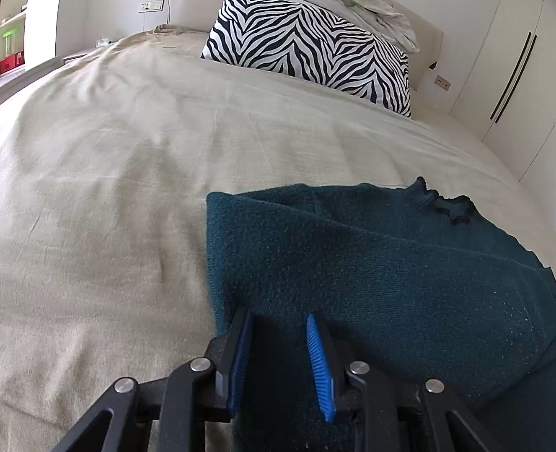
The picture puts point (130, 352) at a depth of 87 millimeters.
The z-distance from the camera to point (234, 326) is 94 millimeters.
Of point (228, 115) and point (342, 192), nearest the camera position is point (342, 192).
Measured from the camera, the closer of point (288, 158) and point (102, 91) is point (288, 158).
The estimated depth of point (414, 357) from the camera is 108 millimeters.
